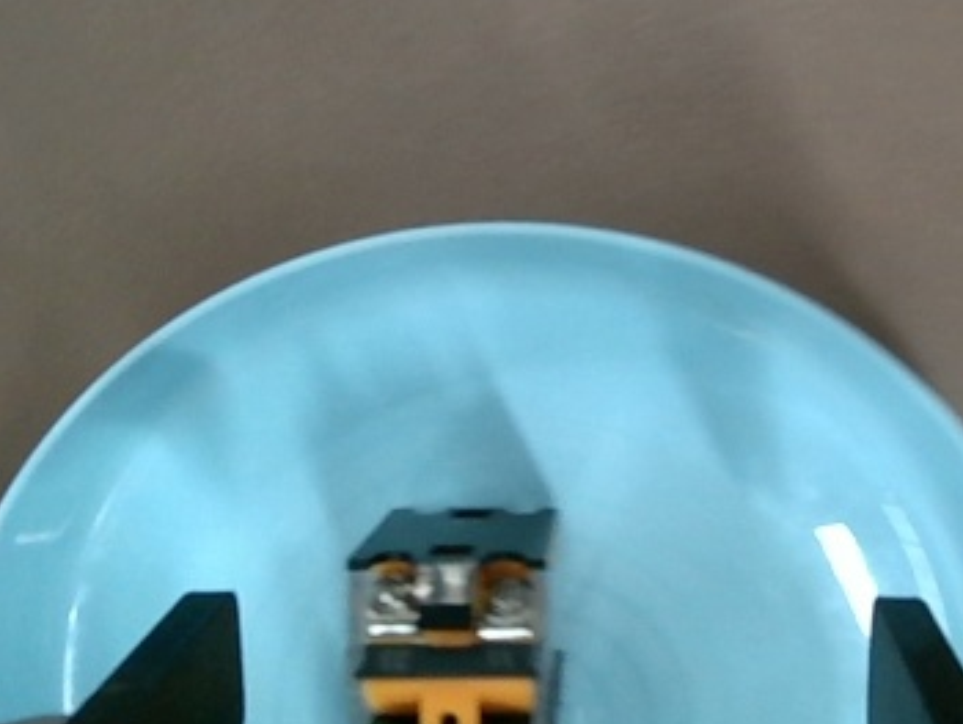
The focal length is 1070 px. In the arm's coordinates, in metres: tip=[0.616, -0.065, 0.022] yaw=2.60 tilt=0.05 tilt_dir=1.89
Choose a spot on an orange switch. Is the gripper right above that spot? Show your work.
Orange switch: at (455, 692)
Where the gripper would land: (555, 654)
Offset right in the picture ~ -0.014 m
Offset up in the picture ~ 0.001 m
Picture right, in the arm's axes = (cos(yaw), sin(yaw)) = (cos(2.60), sin(2.60)) = (-0.857, 0.516)
Picture up, in the arm's axes = (-sin(yaw), cos(yaw)) = (-0.516, -0.857)
Move = offset right * picture right + offset up * picture up = -0.014 * (-0.857, 0.516) + 0.001 * (-0.516, -0.857) = (0.011, -0.008) m
Target = tip + move = (0.616, -0.065) + (0.011, -0.008) = (0.627, -0.073) m
Length of the move = sqrt(0.011**2 + (-0.008)**2) = 0.014 m
Lined up (within 0.02 m)? 0.014 < 0.02, so yes
